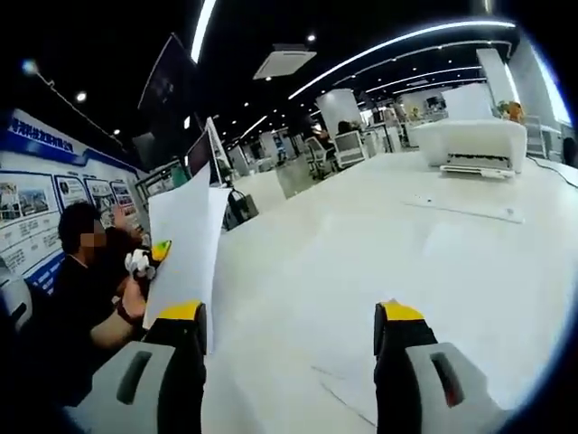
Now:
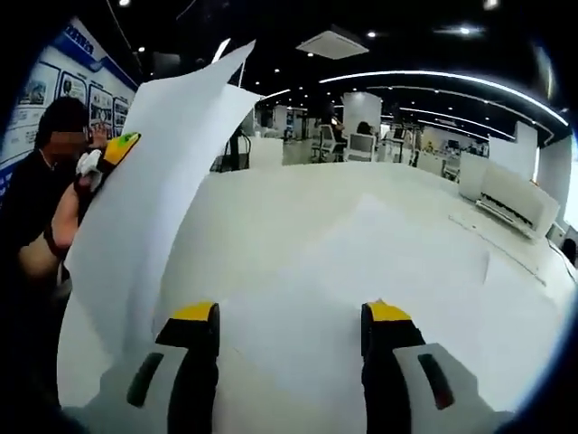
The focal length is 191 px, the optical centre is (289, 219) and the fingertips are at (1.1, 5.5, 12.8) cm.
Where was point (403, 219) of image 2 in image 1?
[356, 223]
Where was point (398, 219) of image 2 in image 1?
[352, 225]
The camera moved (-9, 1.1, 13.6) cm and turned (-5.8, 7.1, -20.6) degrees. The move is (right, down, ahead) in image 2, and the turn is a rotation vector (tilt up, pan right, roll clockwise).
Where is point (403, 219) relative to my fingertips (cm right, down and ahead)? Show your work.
In image 1: (356, 223)
Lens distortion: too large to triangulate
Depth by eye ≈ 25.8 cm
Right of the camera ≈ 17.7 cm
Down from the camera ≈ 0.0 cm
Offset = (right, down, depth) − fingertips = (17.7, 0.0, 25.8) − (1.1, 5.5, 12.8) = (16.6, -5.5, 13.0) cm
Between the fingers? no
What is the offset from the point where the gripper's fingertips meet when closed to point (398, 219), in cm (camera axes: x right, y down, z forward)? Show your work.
In image 1: (352, 225)
Lens distortion: too large to triangulate
Depth by eye ≈ 25.7 cm
Right of the camera ≈ 16.7 cm
Down from the camera ≈ 0.0 cm
Offset = (right, down, depth) − fingertips = (16.7, 0.0, 25.7) − (1.1, 5.5, 12.8) = (15.6, -5.5, 12.9) cm
Between the fingers? no
